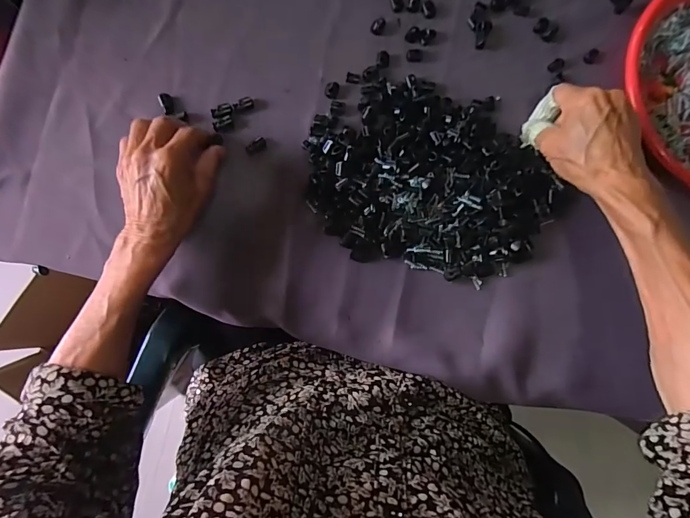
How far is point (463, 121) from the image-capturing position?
1.289ft

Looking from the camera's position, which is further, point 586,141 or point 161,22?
point 161,22

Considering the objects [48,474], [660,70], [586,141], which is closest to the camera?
[48,474]

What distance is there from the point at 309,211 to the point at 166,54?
0.221 metres

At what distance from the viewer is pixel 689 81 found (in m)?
0.420

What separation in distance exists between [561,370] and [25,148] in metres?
0.563

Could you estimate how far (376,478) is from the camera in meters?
0.270

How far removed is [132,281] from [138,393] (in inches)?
3.58

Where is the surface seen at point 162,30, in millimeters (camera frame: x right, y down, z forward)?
(-190, -237, 387)

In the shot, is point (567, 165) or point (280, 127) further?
point (280, 127)

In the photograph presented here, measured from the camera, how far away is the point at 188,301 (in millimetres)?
368

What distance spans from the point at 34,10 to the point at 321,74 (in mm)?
300

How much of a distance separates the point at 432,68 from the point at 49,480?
0.469 meters

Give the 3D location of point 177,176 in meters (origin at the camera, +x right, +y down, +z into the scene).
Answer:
(-0.141, -0.069, 0.314)

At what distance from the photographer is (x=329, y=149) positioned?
0.375 meters

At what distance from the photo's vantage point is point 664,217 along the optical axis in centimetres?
30.6

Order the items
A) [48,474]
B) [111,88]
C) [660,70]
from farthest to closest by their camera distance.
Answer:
[660,70] > [111,88] > [48,474]

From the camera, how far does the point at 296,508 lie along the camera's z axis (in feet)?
0.746

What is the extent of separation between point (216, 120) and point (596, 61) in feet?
1.282

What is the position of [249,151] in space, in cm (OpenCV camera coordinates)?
(-9.6, -10.7, 38.1)

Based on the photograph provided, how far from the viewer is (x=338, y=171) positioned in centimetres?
37.1

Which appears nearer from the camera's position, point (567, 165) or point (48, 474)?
point (48, 474)

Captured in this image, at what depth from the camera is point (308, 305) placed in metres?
0.371
